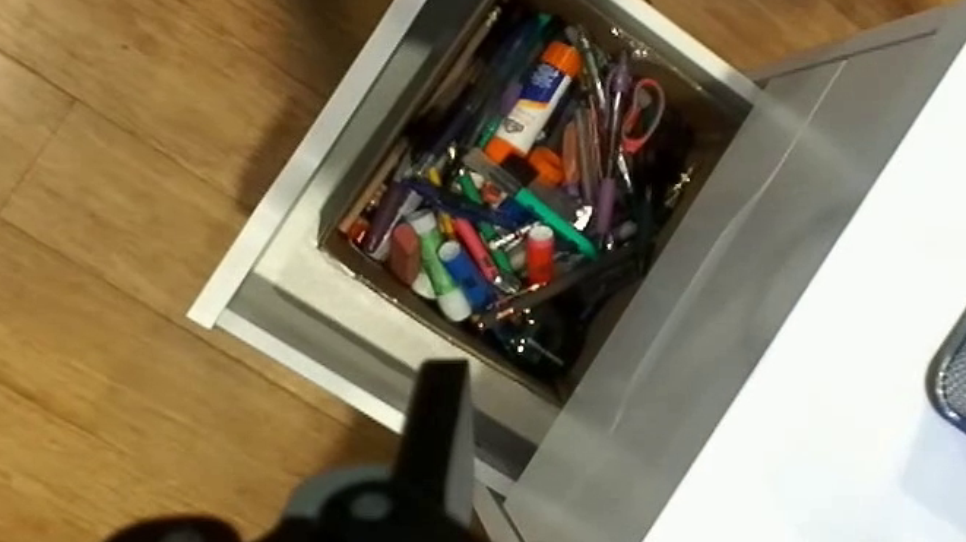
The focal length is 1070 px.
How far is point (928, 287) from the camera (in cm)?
45.2
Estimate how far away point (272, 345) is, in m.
0.661
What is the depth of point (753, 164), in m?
0.645
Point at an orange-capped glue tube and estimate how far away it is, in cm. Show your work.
Position in the image: (547, 84)
Endpoints: (498, 162), (570, 47)
Size in pixels = sqrt((570 - 498)^2 + (162 - 47)^2) = 136 px
Actual size: about 9.6 cm
Depth = focal length * actual size / size in pixels = 1070 * 9.6 / 136 = 75.5 cm
